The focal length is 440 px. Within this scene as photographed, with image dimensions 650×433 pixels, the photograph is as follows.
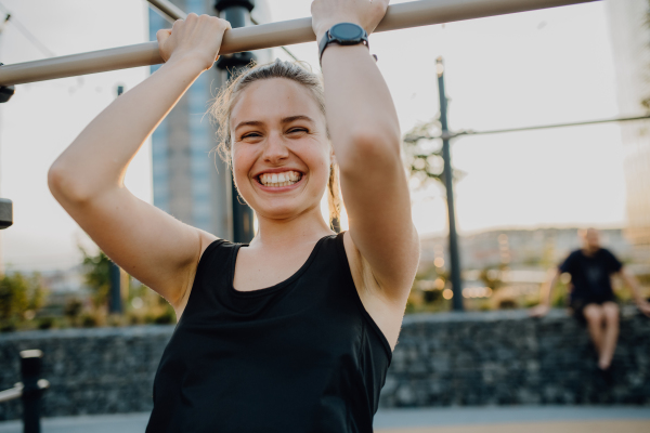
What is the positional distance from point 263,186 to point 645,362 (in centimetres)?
484

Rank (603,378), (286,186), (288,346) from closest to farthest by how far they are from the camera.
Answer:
(288,346), (286,186), (603,378)

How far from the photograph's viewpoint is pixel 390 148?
0.72 m

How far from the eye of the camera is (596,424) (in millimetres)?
3691

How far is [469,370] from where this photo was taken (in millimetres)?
4441

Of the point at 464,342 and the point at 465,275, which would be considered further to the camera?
the point at 465,275

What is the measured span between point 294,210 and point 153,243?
0.32 metres

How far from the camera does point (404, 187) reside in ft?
2.55

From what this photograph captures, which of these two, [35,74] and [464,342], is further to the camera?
[464,342]

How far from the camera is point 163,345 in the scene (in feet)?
15.8

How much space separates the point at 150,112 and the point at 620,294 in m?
6.22

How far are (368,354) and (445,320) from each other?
399 cm

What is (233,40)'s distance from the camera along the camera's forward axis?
101 centimetres

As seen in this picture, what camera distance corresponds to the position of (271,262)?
101 centimetres

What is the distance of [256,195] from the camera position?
3.43ft

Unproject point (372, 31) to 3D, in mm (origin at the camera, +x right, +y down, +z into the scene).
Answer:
(97, -382, 917)

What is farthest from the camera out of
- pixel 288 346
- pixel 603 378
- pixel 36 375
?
pixel 603 378

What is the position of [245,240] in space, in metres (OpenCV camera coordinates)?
(-0.29, 0.09, 1.63)

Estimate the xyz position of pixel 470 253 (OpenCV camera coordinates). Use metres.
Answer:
(4.19, 1.08, 12.77)

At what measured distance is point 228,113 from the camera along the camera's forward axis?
4.03ft

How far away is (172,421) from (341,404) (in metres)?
0.32

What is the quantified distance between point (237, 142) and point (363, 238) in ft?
1.39

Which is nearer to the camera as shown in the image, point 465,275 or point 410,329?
point 410,329
